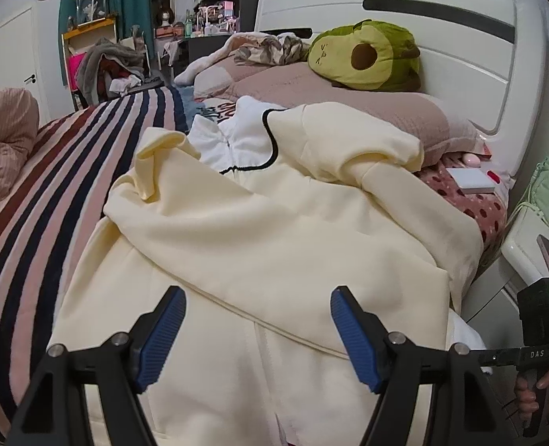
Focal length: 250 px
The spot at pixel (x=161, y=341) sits 0.081 metres from the camera.
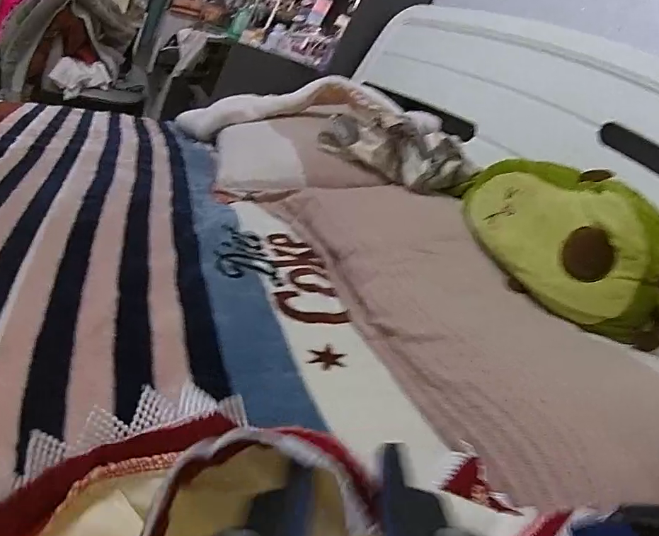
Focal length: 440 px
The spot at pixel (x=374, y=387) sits 0.386 metres from the camera.
